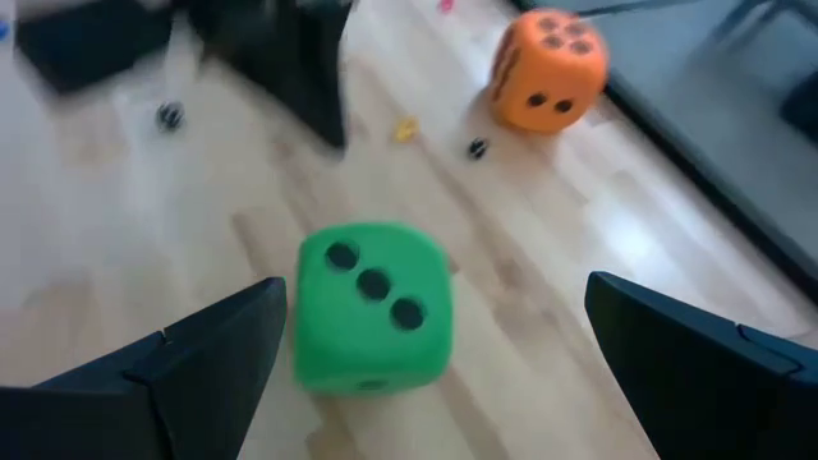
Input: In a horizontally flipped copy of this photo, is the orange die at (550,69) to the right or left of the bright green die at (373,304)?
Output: left
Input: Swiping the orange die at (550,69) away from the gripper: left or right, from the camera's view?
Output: right
